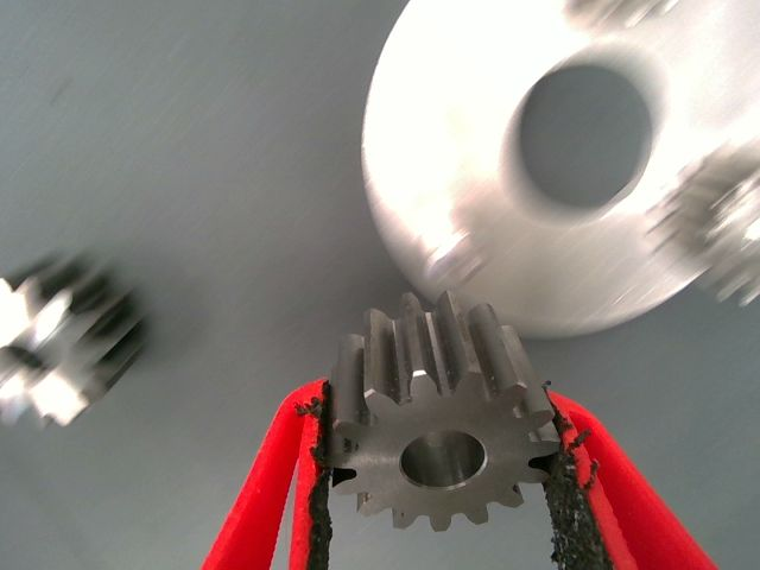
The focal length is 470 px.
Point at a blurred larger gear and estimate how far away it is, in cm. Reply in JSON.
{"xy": [65, 344], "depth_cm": 14.2}
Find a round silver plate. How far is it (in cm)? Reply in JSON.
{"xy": [463, 203], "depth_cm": 15.5}
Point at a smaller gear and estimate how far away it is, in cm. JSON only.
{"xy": [442, 443], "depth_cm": 9.0}
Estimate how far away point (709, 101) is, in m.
0.146
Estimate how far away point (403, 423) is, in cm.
7.8
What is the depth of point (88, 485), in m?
0.205
